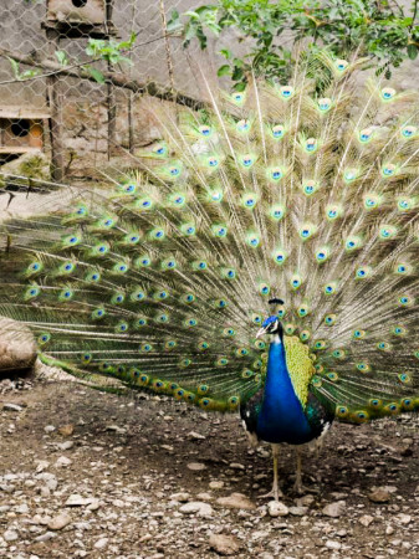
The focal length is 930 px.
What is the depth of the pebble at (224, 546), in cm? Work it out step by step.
Edges: (208, 544), (241, 544)
Actual span ≈ 13.3 cm
Span in pixels = 241 - 208 = 33 px
Depth = focal length * actual span / span in pixels = 930 * 13.3 / 33 = 374.8 cm
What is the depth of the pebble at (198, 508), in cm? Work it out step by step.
Edges: (179, 507), (213, 512)
Actual span ≈ 15.2 cm
Span in pixels = sqrt((213 - 179)^2 + (512 - 507)^2) = 34 px
Depth = focal length * actual span / span in pixels = 930 * 15.2 / 34 = 415.8 cm
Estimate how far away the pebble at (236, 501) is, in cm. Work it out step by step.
Edges: (215, 500), (256, 506)
Actual span ≈ 18.3 cm
Span in pixels = sqrt((256 - 215)^2 + (506 - 500)^2) = 41 px
Depth = focal length * actual span / span in pixels = 930 * 18.3 / 41 = 415.1 cm
